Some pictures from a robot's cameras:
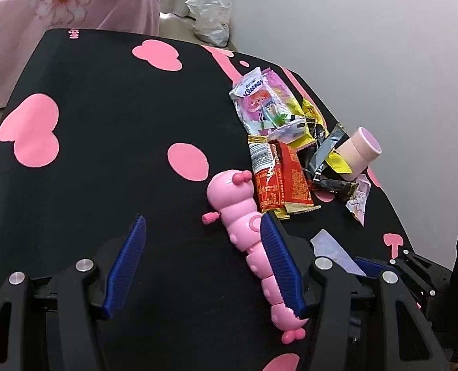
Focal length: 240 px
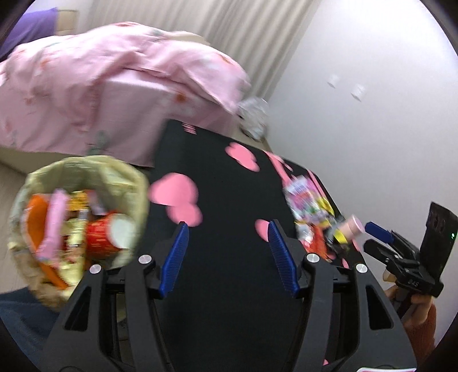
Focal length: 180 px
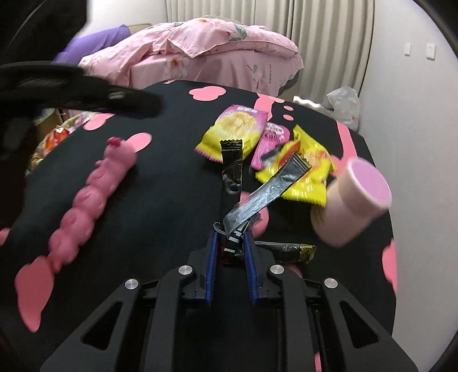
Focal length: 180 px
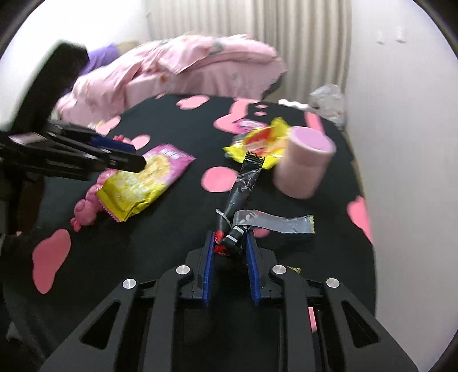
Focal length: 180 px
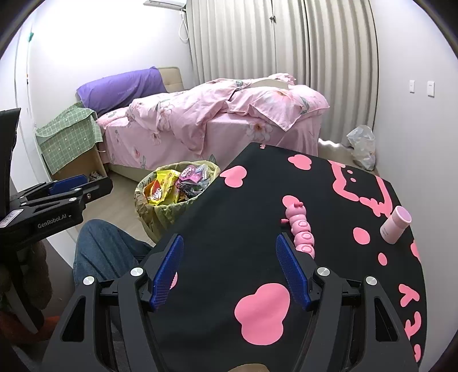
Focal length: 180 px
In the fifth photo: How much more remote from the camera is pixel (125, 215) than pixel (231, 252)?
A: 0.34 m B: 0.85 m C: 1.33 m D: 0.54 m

B

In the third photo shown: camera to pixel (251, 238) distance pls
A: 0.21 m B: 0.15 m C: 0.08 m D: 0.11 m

D

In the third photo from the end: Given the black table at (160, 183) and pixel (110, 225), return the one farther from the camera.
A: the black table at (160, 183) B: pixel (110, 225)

A

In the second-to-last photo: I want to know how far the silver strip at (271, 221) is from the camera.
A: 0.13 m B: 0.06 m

A

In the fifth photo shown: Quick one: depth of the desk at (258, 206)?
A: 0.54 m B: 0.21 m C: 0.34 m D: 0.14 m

C

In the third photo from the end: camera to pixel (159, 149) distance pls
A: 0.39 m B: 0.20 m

B

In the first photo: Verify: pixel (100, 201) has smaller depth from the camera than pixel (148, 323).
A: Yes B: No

B

